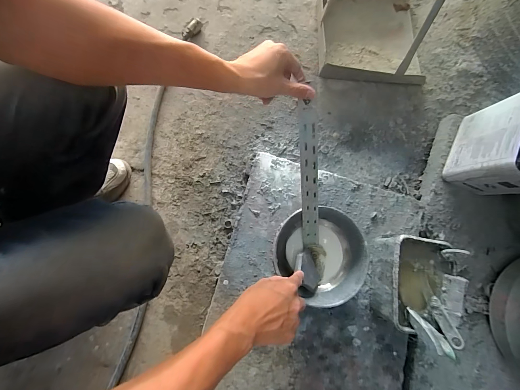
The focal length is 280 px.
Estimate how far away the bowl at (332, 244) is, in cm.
54.2
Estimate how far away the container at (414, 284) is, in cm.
52.4
